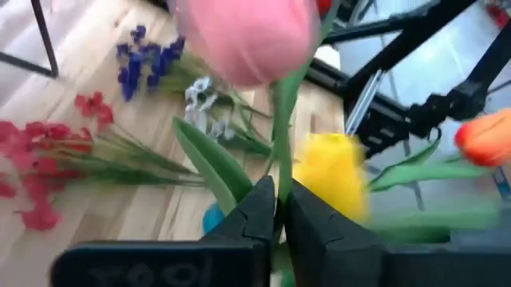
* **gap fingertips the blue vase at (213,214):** 26cm.
